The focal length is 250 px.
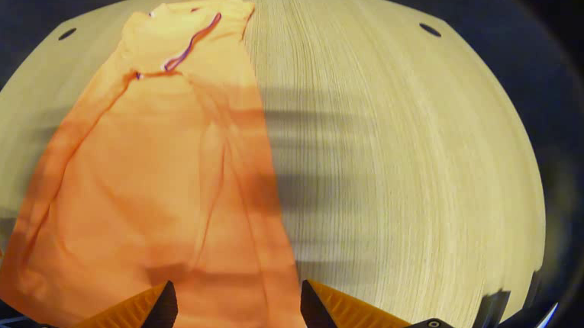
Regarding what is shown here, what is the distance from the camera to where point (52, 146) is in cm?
16.6

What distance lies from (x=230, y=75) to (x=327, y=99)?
10.5 centimetres

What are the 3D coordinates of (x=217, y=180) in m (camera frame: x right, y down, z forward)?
(-0.058, 0.014, 0.184)

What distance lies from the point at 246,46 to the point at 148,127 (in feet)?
0.596

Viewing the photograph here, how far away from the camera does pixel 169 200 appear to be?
170mm

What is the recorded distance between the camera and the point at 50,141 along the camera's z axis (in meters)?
0.170

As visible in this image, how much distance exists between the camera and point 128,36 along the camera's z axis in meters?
0.286

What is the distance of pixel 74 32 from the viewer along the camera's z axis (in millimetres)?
322

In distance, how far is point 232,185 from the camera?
7.27 inches

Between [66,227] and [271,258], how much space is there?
18.4 cm

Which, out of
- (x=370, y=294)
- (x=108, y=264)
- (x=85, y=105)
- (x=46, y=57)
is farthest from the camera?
(x=46, y=57)

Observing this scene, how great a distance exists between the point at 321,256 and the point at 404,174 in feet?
0.388

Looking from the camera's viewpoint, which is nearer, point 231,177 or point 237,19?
point 231,177

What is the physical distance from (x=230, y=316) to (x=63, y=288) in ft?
0.507

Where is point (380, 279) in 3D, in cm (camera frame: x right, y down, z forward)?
(7.9, 10.3, 17.3)

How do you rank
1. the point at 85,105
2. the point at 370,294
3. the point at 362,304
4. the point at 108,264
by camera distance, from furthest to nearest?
the point at 85,105 → the point at 370,294 → the point at 108,264 → the point at 362,304

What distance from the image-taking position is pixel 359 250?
0.595 ft

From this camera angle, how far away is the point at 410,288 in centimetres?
17.1

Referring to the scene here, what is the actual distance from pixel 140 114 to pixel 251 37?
19.7cm

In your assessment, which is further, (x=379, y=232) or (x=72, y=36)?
(x=72, y=36)

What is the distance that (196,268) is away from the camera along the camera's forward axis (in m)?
0.150

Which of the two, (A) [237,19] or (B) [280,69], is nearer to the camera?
(B) [280,69]

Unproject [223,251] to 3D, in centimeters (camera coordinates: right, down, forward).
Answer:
(-4.7, 7.1, 16.0)
